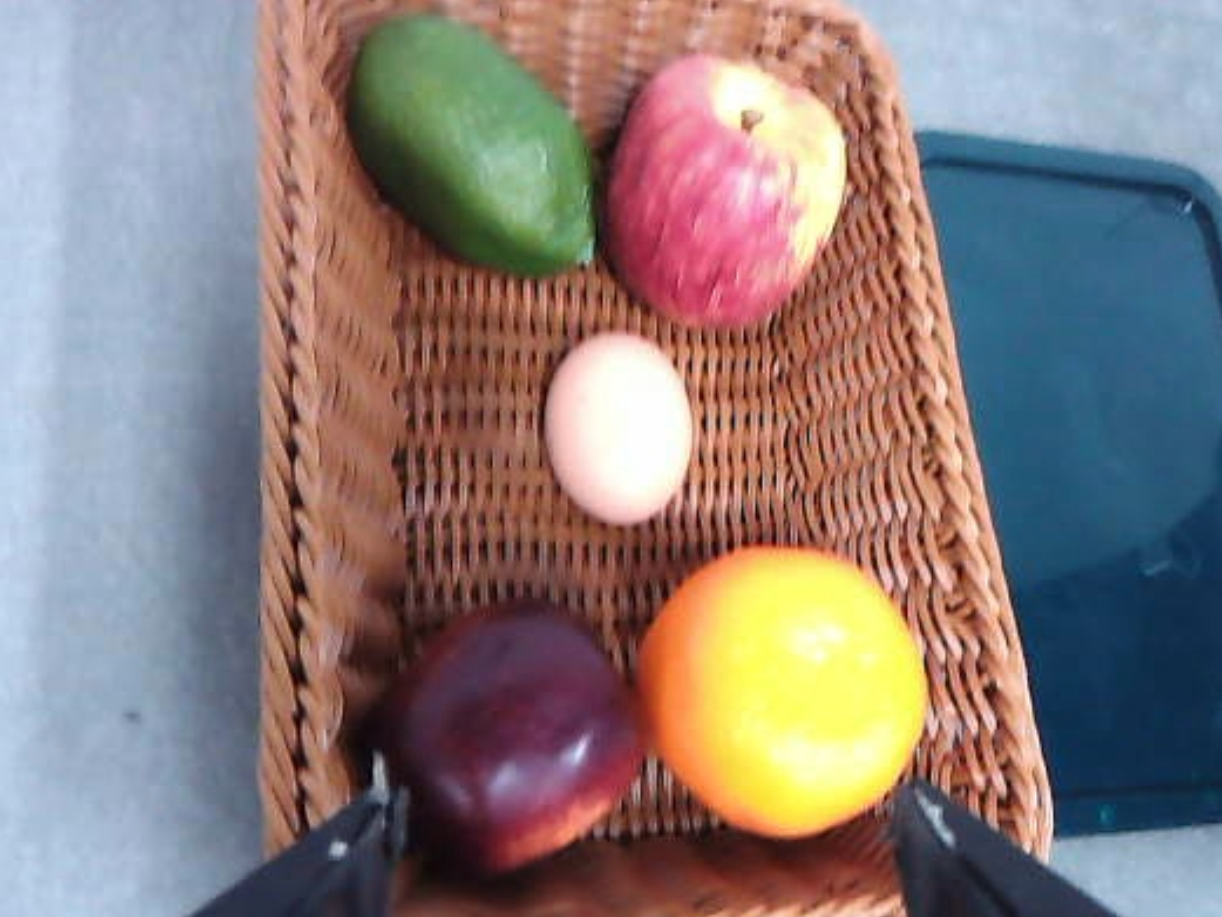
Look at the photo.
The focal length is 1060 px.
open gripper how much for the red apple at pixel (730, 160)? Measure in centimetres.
Around 6.7 centimetres
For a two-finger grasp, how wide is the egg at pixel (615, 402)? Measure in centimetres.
Around 4.2 centimetres
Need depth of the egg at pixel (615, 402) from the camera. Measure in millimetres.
Around 304 millimetres
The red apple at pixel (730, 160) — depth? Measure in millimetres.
Around 299 millimetres
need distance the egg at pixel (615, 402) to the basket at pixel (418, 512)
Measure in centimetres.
Around 6.7 centimetres
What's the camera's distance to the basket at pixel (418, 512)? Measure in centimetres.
Around 31.5 centimetres
